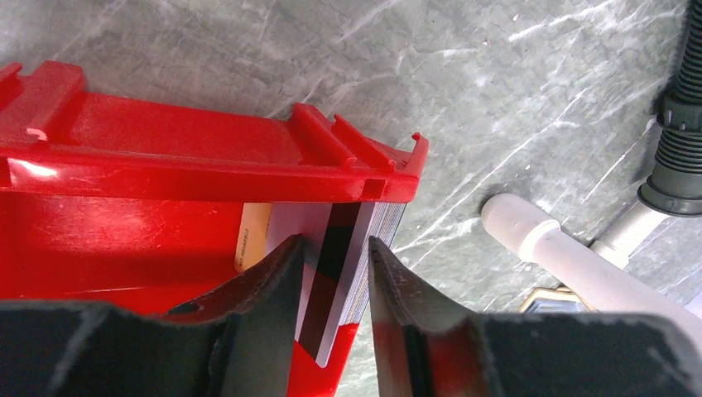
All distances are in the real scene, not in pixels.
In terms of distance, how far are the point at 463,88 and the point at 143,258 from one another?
19.2 centimetres

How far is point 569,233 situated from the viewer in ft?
1.12

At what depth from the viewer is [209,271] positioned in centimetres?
19.1

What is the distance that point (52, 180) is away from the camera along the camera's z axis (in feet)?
0.23

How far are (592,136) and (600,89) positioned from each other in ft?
0.13

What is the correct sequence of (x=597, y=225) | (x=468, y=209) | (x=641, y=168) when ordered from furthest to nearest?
1. (x=597, y=225)
2. (x=641, y=168)
3. (x=468, y=209)

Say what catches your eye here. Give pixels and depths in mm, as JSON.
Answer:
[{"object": "credit cards", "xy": [348, 223], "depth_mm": 136}, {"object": "red bin", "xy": [165, 157], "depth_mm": 81}]

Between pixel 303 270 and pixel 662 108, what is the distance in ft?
1.03

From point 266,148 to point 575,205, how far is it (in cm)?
30.3

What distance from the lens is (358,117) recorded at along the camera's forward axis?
18.6cm

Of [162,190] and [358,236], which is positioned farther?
[358,236]

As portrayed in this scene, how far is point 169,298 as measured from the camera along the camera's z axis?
0.597 ft

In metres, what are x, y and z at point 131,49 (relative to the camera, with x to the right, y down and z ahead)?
(-0.082, -0.057, 0.132)

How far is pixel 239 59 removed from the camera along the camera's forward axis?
14.9 centimetres

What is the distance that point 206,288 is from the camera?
0.19m

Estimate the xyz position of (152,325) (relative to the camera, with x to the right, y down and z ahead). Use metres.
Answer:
(-0.022, 0.014, 0.040)

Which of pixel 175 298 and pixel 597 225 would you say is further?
pixel 597 225

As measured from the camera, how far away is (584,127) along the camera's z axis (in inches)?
10.47
